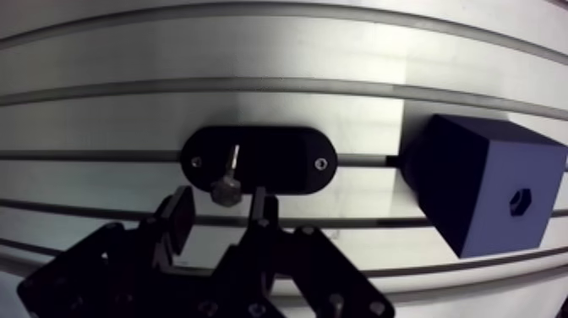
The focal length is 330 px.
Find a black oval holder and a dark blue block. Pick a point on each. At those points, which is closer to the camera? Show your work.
Black oval holder: pixel (279, 161), depth ~ 20.7 cm
Dark blue block: pixel (482, 182), depth ~ 15.3 cm
Comparison: 15.3 < 20.7
Closer: dark blue block
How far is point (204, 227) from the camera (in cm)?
23.9
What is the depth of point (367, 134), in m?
0.215
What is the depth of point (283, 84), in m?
0.210
